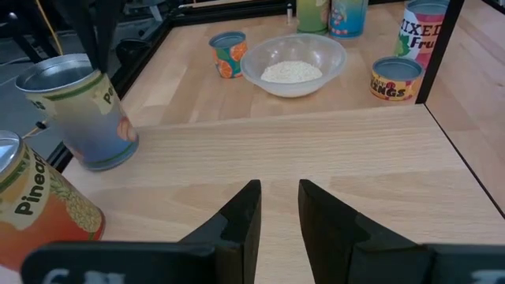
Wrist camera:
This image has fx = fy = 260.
In the camera view, does sliding the silver-topped can at [67, 89] away from the low yellow can at [397, 72] mean moving it left or right?
Answer: left
If two balls were rolled at equal speed straight from the camera, one to the low yellow can at [397, 72] and one to the silver-topped can at [67, 89], which object would be hit later, the low yellow can at [397, 72] or the silver-topped can at [67, 89]?
Answer: the low yellow can
Cutting away the image from the top down, is the tall can at [48, 214] gone before the low yellow can at [397, 72]?
Answer: no
Which way, right or left in the camera view, would the low yellow can at [397, 72] need to slide to close the horizontal gap with the silver-topped can at [67, 89]?
Answer: left
If someone wrongly assumed the tall can at [48, 214] and the low yellow can at [397, 72] were equally far from the camera, would they overestimate or underestimate how big the tall can at [48, 214] is compared with the low yellow can at [397, 72]?
Answer: overestimate
